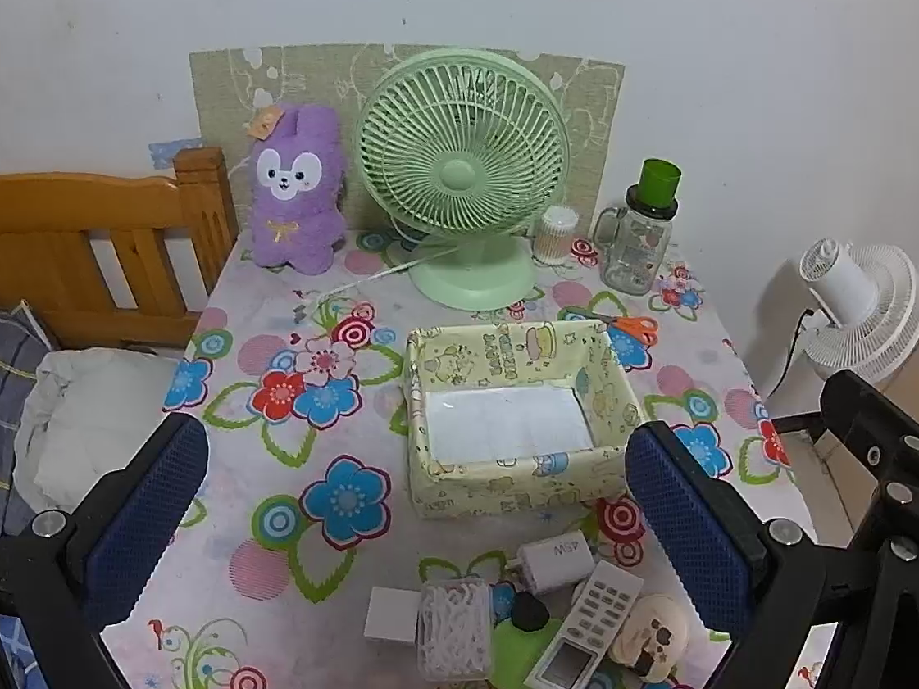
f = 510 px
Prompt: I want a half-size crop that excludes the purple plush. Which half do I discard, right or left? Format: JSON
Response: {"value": "left"}

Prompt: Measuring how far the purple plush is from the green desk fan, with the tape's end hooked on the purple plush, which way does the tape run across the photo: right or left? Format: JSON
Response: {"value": "right"}

